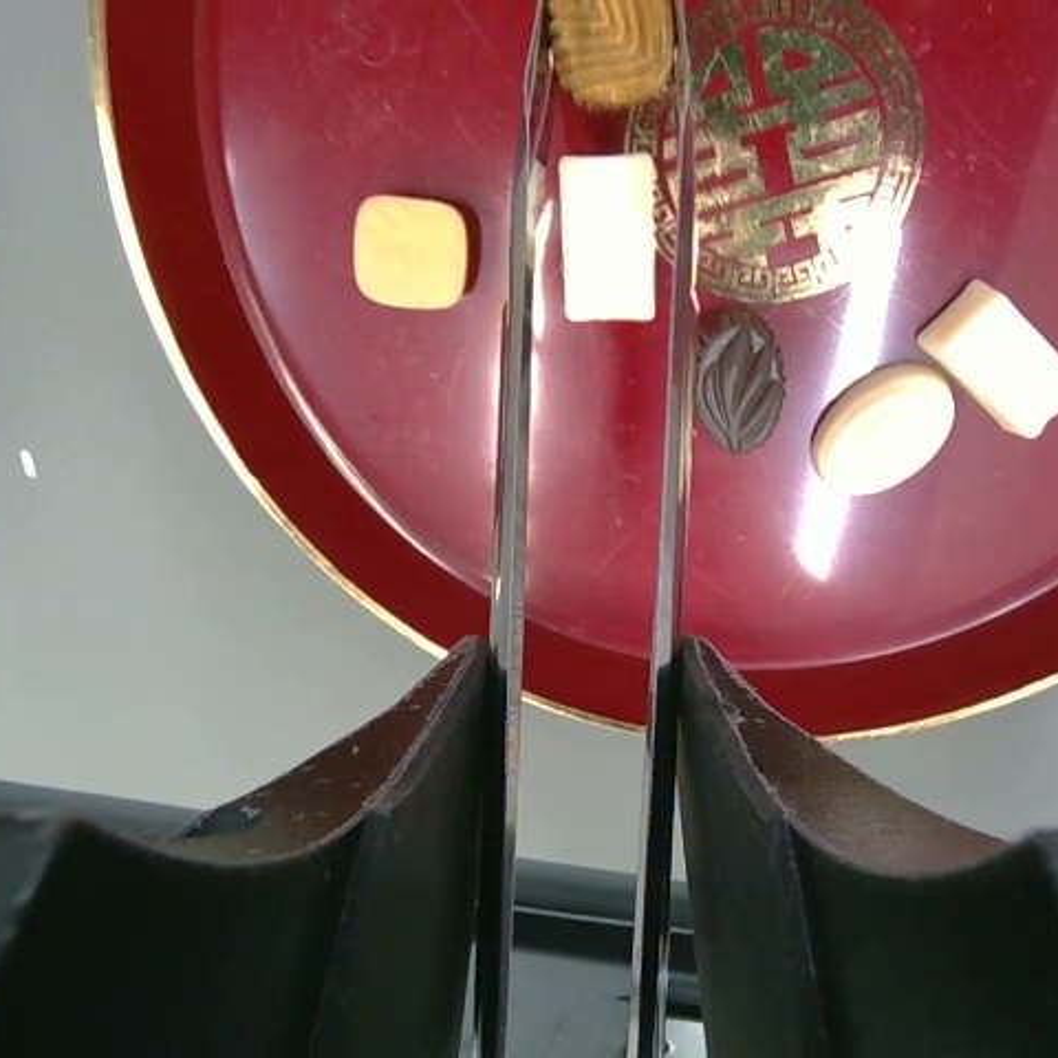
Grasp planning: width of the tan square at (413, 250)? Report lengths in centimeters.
2.9 cm

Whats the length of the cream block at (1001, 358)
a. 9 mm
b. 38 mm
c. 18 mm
b

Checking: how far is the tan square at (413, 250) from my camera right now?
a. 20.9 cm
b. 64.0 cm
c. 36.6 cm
a

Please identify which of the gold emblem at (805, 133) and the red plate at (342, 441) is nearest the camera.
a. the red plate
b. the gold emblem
b

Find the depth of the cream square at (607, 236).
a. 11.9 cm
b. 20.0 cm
b

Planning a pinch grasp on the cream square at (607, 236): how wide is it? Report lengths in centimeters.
2.2 cm

